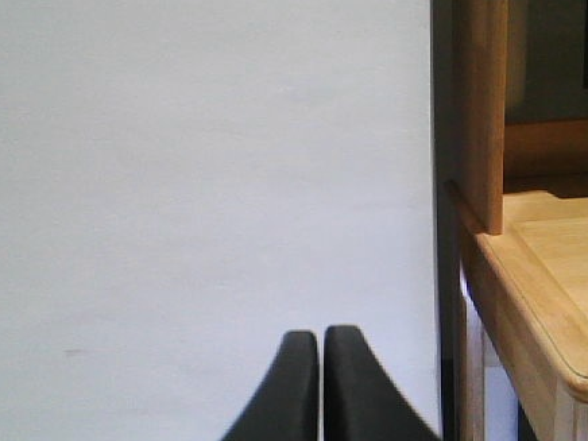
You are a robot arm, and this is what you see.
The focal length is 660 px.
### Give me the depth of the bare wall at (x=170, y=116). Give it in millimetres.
Depth: 761 millimetres.

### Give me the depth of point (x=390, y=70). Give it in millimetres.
Depth: 730 millimetres.

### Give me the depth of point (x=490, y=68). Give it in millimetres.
Depth: 735 millimetres.

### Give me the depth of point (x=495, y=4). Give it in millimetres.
Depth: 716 millimetres.

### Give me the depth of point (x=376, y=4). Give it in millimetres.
Depth: 707 millimetres.

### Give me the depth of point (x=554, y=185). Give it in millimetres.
Depth: 935 millimetres.

